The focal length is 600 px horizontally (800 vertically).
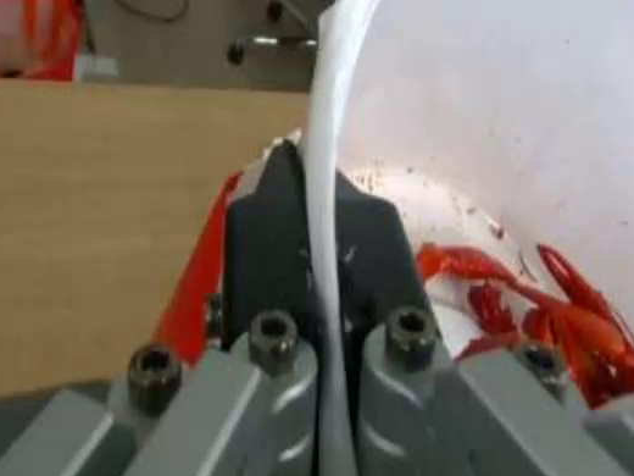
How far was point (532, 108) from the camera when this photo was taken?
0.757 ft

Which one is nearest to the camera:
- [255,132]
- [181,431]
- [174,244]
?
[181,431]

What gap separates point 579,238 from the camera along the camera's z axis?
0.797ft

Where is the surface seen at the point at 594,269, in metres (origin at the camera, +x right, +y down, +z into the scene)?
(0.106, 0.008, 0.243)

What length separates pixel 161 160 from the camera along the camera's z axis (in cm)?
60.9

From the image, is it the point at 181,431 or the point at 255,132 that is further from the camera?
the point at 255,132

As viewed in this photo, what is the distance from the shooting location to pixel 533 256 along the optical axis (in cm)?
24.4

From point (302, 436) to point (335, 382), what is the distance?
0.46 inches

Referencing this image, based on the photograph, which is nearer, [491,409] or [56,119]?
[491,409]

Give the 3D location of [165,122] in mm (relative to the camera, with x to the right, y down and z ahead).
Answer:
(-168, -96, 639)

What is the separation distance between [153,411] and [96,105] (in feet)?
1.857

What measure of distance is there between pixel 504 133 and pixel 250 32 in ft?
7.126

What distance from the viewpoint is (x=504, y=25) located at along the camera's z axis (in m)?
0.214

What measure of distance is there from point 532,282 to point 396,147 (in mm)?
66

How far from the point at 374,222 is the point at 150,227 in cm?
46.2

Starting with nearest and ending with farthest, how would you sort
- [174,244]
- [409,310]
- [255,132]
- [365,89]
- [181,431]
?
[181,431] < [409,310] < [365,89] < [174,244] < [255,132]

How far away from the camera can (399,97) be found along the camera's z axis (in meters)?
0.219

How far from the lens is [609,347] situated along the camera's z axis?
0.718 feet

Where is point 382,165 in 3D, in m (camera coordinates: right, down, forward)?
(0.024, -0.021, 0.229)

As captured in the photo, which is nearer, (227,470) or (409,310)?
(227,470)

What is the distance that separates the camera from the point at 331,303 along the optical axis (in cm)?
11.3

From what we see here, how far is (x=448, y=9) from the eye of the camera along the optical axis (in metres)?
0.204

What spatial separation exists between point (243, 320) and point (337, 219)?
0.103 ft
